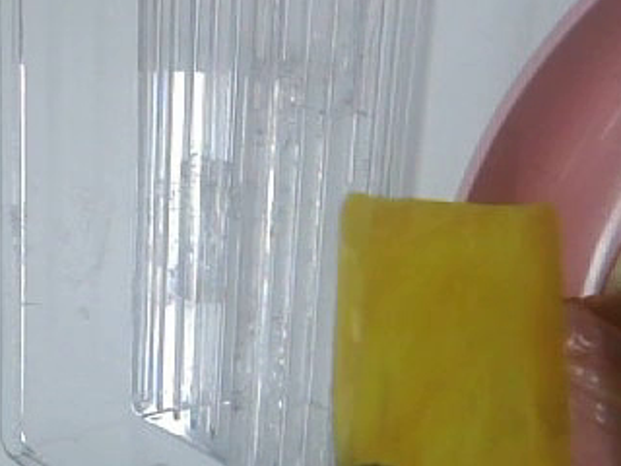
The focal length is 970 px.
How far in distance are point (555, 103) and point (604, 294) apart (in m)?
0.041

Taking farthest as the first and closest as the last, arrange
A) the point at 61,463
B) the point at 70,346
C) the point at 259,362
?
the point at 70,346 → the point at 61,463 → the point at 259,362

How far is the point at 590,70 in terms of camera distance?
199 millimetres

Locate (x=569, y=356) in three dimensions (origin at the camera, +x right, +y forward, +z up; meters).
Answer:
(0.052, 0.193, -0.025)

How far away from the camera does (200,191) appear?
1.093 ft

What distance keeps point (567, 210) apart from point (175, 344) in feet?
0.581

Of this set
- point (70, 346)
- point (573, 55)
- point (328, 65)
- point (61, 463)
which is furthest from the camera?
point (70, 346)

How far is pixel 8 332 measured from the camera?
345 mm

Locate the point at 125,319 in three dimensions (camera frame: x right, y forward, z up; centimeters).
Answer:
(-7.1, 37.0, -3.3)

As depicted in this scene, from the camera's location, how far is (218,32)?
1.051 ft

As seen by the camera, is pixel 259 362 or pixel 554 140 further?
pixel 259 362

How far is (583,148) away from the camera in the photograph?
210 millimetres

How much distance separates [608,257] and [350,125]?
0.096 m

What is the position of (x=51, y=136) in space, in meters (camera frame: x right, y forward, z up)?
(-0.094, 0.359, 0.035)

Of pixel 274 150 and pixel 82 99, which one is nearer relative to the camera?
pixel 274 150

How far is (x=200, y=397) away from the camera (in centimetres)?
34.2

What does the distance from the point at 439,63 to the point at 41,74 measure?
0.561ft

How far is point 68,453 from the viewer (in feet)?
1.144

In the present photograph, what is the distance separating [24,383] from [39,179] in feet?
0.242

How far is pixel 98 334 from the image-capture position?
0.374 metres

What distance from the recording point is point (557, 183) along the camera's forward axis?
0.214m

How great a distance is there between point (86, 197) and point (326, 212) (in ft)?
0.386
